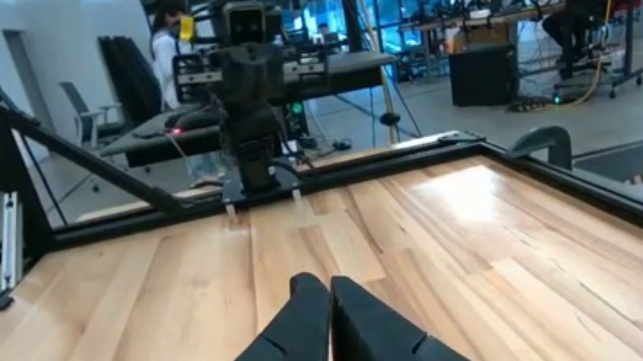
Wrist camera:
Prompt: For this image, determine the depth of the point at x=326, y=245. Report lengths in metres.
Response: 0.595 metres.

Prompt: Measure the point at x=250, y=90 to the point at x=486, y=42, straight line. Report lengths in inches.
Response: 195.9 inches.

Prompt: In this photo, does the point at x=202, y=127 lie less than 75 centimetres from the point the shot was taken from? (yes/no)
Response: No.

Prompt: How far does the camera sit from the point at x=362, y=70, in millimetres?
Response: 1262 millimetres.

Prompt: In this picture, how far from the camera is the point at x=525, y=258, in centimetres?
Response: 49.4 centimetres.

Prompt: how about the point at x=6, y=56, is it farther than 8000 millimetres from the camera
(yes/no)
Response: No.

